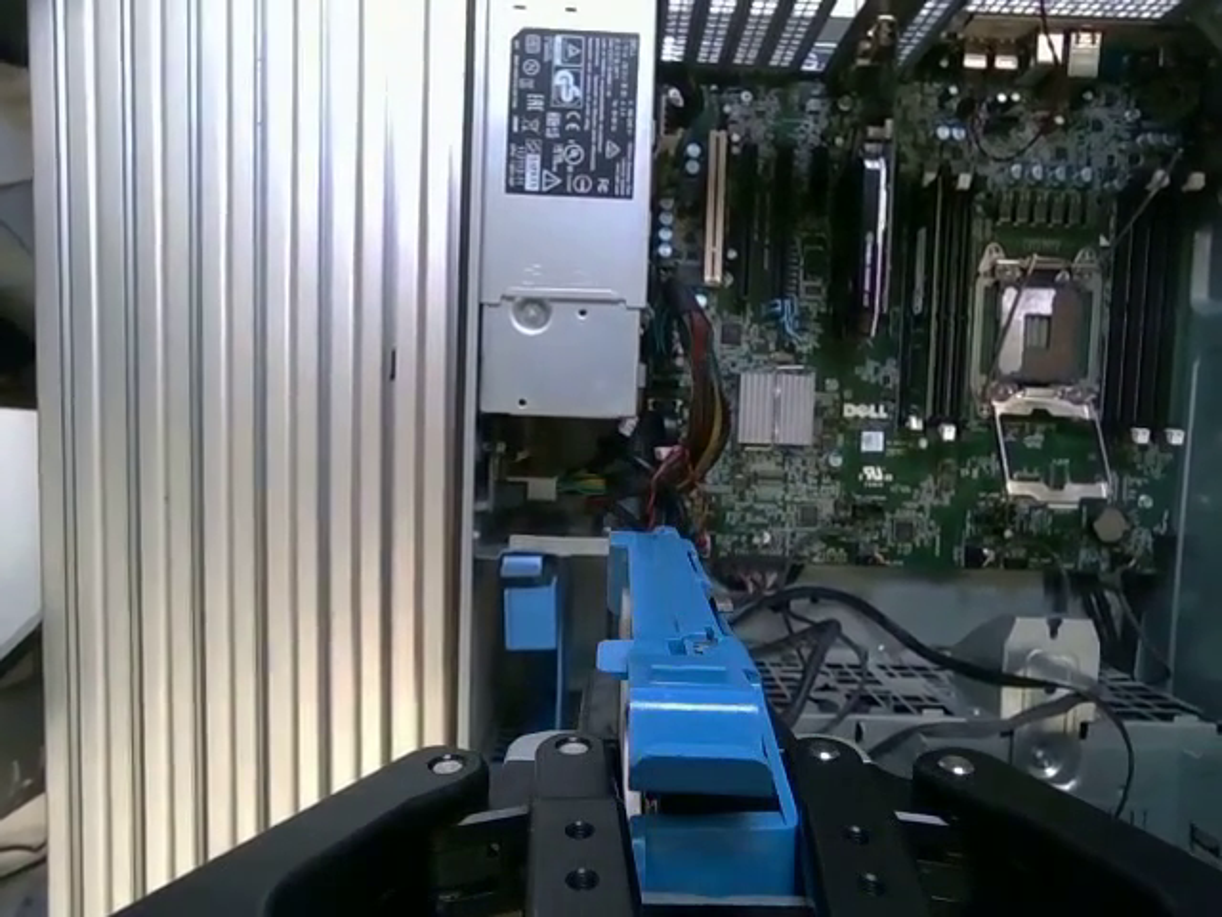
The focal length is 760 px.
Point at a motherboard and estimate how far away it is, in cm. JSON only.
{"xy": [944, 297], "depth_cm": 45.0}
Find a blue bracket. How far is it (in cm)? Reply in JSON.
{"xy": [701, 740], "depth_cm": 10.2}
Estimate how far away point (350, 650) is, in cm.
48.6
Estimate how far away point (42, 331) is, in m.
0.480
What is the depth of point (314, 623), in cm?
48.5
